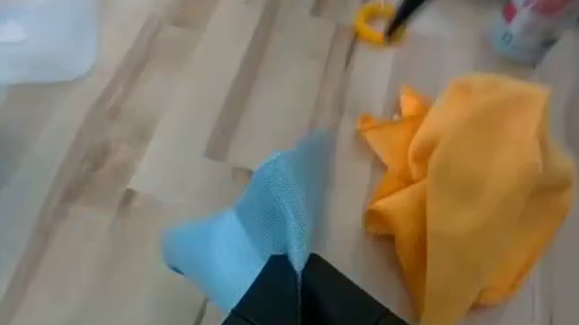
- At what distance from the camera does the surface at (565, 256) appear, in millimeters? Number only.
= 341
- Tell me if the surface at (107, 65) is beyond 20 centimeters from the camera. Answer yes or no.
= yes
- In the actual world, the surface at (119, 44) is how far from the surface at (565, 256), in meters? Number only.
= 0.403
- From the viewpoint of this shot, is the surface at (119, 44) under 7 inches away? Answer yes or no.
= no
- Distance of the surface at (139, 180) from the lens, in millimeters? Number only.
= 334
